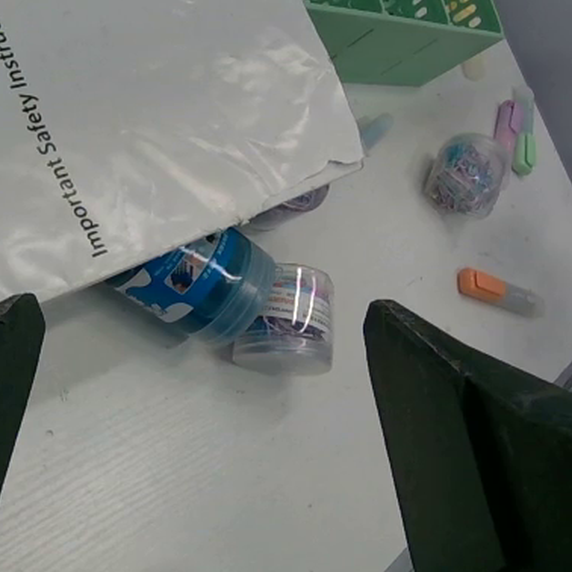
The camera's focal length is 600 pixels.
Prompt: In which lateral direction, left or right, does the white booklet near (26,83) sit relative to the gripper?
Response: left

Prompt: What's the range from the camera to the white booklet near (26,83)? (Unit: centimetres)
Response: ~24.9 centimetres

